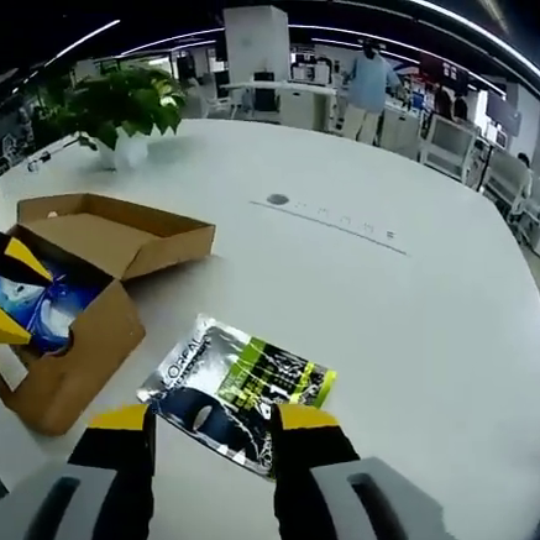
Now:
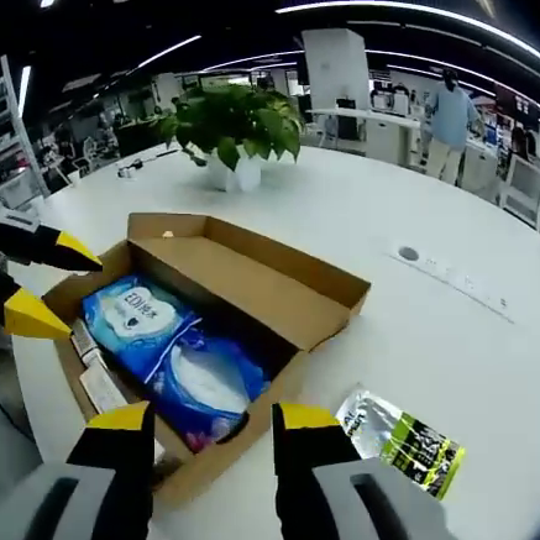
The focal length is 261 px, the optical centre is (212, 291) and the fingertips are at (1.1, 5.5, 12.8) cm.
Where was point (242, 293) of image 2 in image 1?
[92, 248]
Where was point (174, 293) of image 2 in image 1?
[51, 260]
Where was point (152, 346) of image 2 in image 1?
[32, 304]
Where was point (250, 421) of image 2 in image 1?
[75, 338]
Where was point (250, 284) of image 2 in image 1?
[104, 242]
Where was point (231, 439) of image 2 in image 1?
[66, 354]
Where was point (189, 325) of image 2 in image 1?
[55, 281]
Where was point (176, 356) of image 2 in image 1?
[46, 307]
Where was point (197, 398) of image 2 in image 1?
[55, 333]
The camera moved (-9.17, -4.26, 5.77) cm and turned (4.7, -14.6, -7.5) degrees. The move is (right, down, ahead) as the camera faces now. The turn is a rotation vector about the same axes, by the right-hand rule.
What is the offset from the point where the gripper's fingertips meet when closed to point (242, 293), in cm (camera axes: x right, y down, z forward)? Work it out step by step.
In image 1: (92, 248)
Lens distortion: too large to triangulate
Depth: about 25.8 cm
Right of the camera = (x - centre x) * depth / focal length = (242 - 212) * 25.8 / 261 = 3.0 cm
Down from the camera = (y - centre y) * depth / focal length = (293 - 291) * 25.8 / 261 = 0.2 cm
From the fingertips = (right, down, depth) - fingertips = (3.0, 0.2, 25.8) - (1.1, 5.5, 12.8) = (1.9, -5.3, 13.0) cm
Between the fingers? no
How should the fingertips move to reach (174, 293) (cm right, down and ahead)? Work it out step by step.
In image 1: (51, 260)
Lens distortion: too large to triangulate
Depth: about 31.6 cm
Right of the camera = (x - centre x) * depth / focal length = (174 - 212) * 31.6 / 261 = -4.6 cm
Down from the camera = (y - centre y) * depth / focal length = (293 - 291) * 31.6 / 261 = 0.2 cm
From the fingertips = (right, down, depth) - fingertips = (-4.6, 0.2, 31.6) - (1.1, 5.5, 12.8) = (-5.7, -5.3, 18.8) cm
Between the fingers? no
